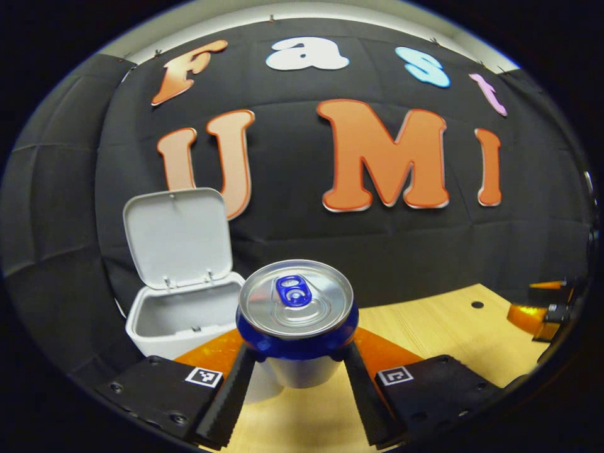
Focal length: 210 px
1. What distance separates the upright pop can @ column 297, row 321 from the camera?
(A) 8.4 cm
(B) 25.1 cm
(C) 14.5 cm
(D) 4.9 cm
A
2. What depth would a depth sensor at the camera report for the surface at column 262, row 236?
(A) 10.1 cm
(B) 29.5 cm
(C) 50.4 cm
(D) 17.2 cm
C
3. Give the depth of the surface at column 226, row 292 relative to the camera.
(A) 35.6 cm
(B) 21.1 cm
(C) 60.3 cm
A
4. please estimate depth for the surface at column 442, row 142
(A) 118.5 cm
(B) 23.4 cm
(C) 40.2 cm
(D) 69.1 cm
C
5. How far into the scene is the surface at column 194, row 180, counting from the camera?
(A) 31.2 cm
(B) 99.4 cm
(C) 67.6 cm
(D) 45.9 cm
D
6. closest to cam between the surface at column 228, row 289 and the surface at column 287, row 268?
(A) the surface at column 287, row 268
(B) the surface at column 228, row 289
A
7. Estimate the distance from the camera to the surface at column 313, row 342.
(A) 21.4 cm
(B) 8.1 cm
(C) 13.2 cm
(D) 5.0 cm
B
8. how far away is the surface at column 313, row 342 from the upright pop can @ column 297, row 321
(Unit: cm)
1.5 cm
